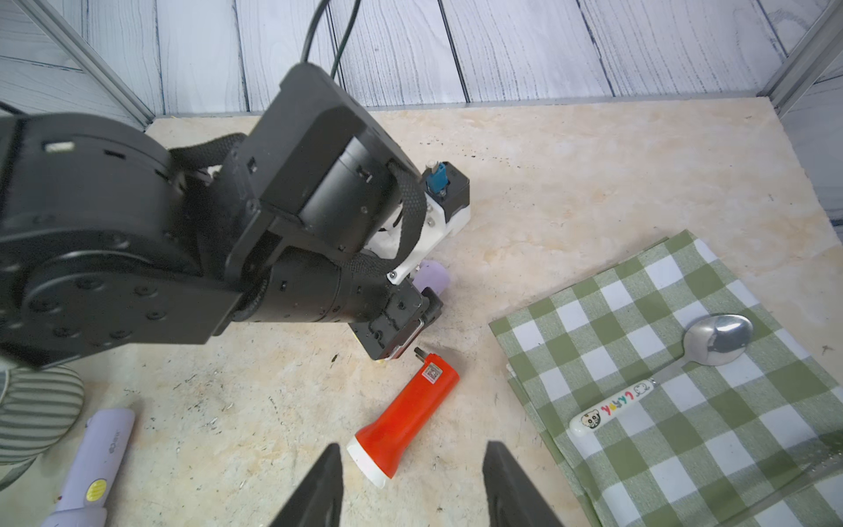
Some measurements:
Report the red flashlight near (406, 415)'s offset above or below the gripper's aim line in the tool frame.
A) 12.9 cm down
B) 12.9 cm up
A)
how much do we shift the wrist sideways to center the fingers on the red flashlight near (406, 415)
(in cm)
1.0 cm to the left
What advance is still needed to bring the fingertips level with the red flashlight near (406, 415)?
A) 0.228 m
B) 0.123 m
B)
